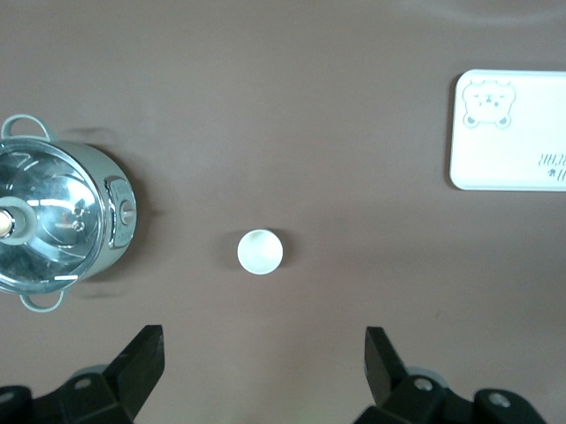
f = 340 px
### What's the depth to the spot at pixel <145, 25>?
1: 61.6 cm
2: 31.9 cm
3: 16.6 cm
1

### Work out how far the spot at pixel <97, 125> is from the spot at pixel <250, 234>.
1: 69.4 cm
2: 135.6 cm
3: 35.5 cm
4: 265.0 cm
3

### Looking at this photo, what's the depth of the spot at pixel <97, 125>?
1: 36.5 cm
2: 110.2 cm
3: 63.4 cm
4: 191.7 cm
3

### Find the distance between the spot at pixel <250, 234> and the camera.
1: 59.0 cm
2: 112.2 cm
1

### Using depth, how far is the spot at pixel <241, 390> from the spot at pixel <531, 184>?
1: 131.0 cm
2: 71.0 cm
2

